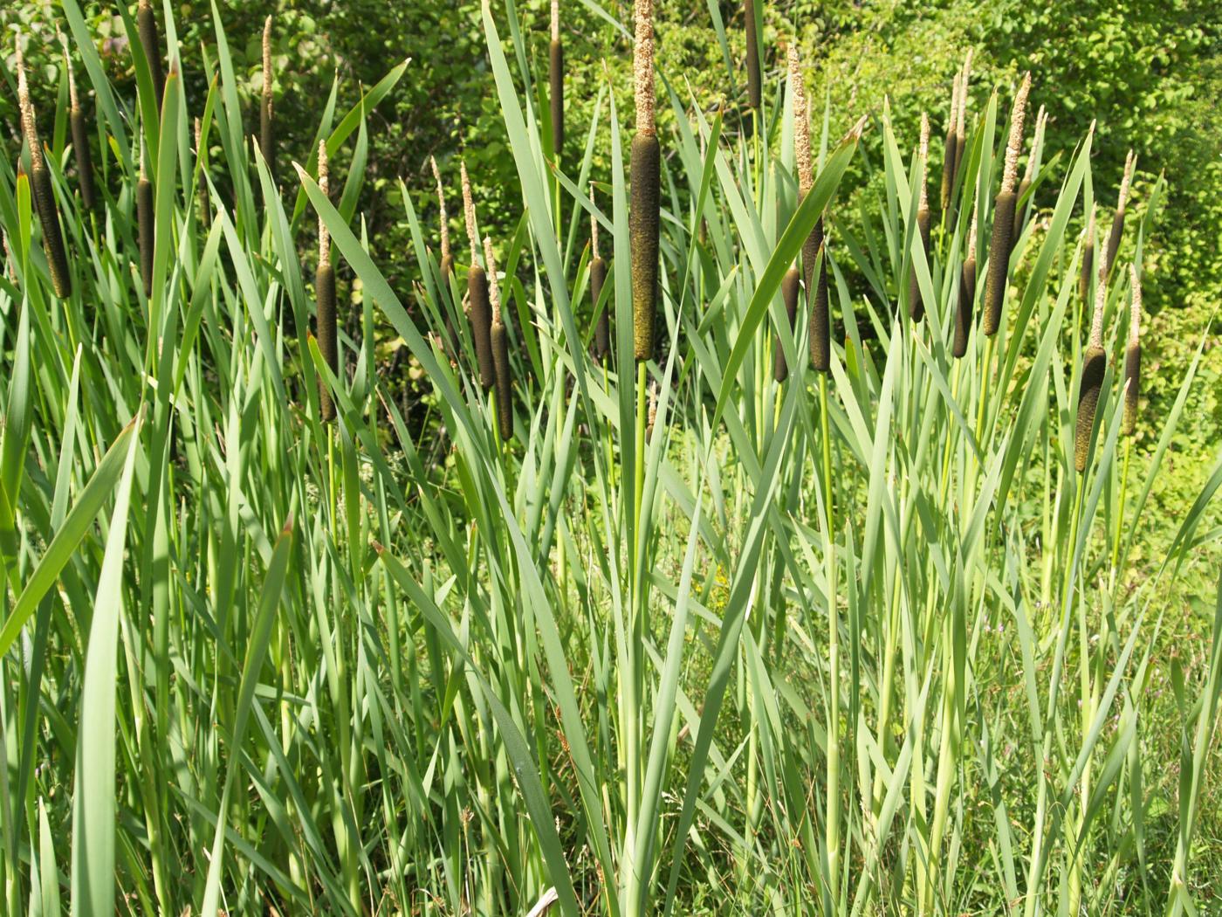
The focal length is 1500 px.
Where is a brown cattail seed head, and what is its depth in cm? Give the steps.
Pixel: (1091, 381)
Endpoints: (1079, 473), (1101, 271)
Size in the image = √((1101 - 1079)² + (473 - 271)²) = 203 px
Real size ≈ 22.2 cm
Depth = focal length × real size / size in the image = 1500 × 22.2 / 203 = 164.0 cm
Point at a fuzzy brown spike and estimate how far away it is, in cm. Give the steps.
Pixel: (1133, 357)
Endpoints: (1129, 436), (1136, 265)
Size in the image = √((1136 - 1129)² + (436 - 265)²) = 171 px
Real size ≈ 21.7 cm
Depth = focal length × real size / size in the image = 1500 × 21.7 / 171 = 190.4 cm
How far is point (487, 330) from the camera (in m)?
1.638
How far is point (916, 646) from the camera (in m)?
1.673
